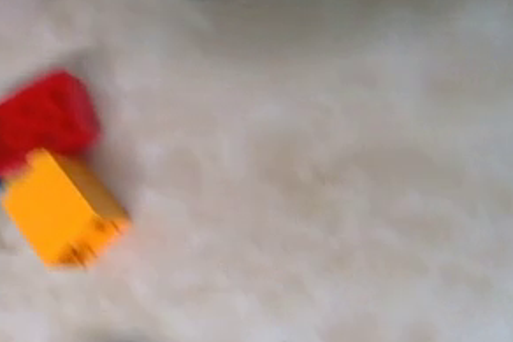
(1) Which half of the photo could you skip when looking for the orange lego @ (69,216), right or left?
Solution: right
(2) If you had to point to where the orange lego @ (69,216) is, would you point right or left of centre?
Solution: left
